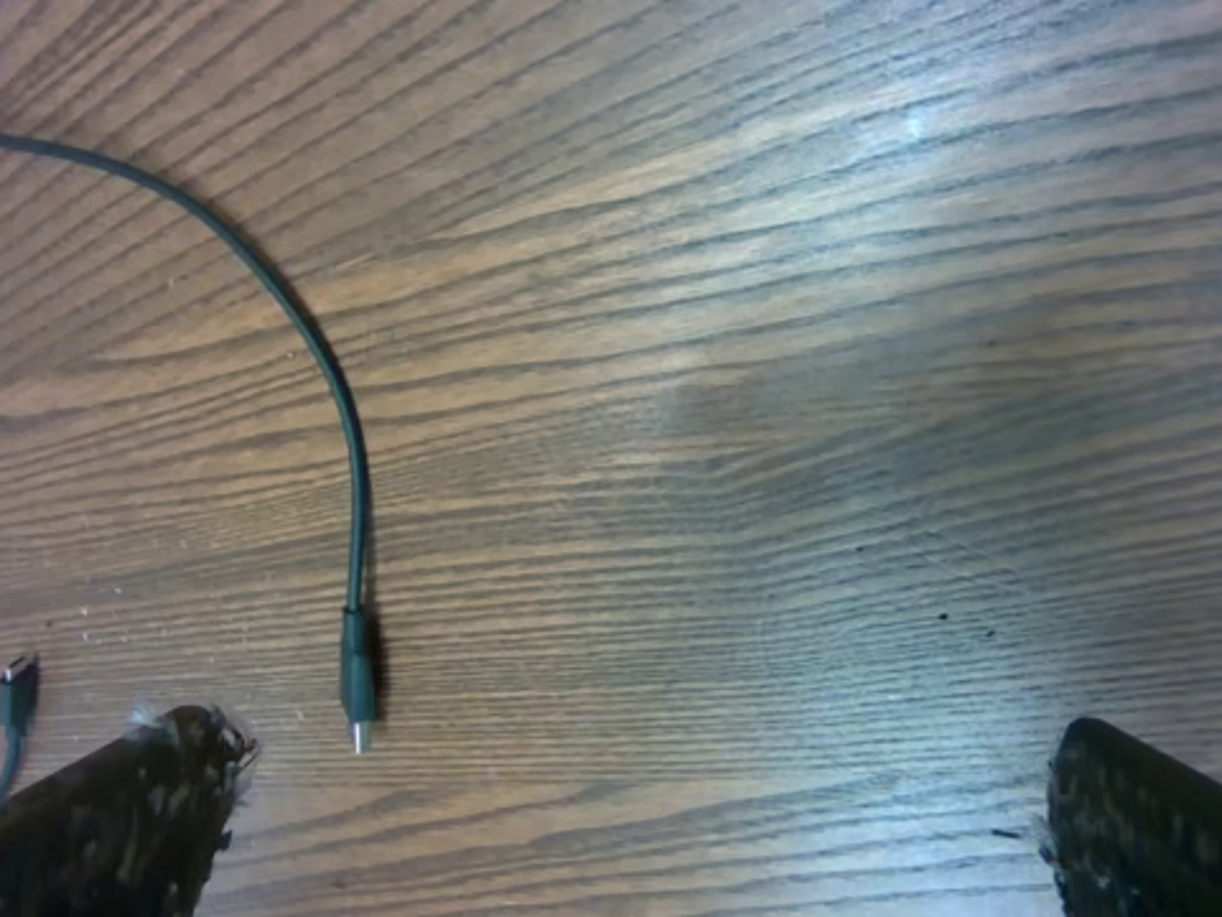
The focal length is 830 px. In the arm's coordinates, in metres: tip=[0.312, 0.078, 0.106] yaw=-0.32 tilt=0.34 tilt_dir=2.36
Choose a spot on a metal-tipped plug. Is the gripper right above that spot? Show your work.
Metal-tipped plug: pixel (352, 627)
Spot straight below the gripper: (801, 475)
Gap right in the image ≈ -0.134 m
Gap up in the image ≈ -0.062 m
Image right, in the arm's axes = (cos(yaw), sin(yaw)) = (cos(-0.32), sin(-0.32)) = (0.949, -0.315)
Image up, in the arm's axes = (-sin(yaw), cos(yaw)) = (0.315, 0.949)
Move = gap right * image right + gap up * image up = -0.134 * (0.949, -0.315) + (-0.062) * (0.315, 0.949) = (-0.147, -0.017) m
Target = tip + move = (0.312, 0.078) + (-0.147, -0.017) = (0.165, 0.061) m
Length of the move = sqrt((-0.147)^2 + (-0.017)^2) = 0.148 m
Lined up (within 0.02 m)? 0.148 >= 0.02, so no
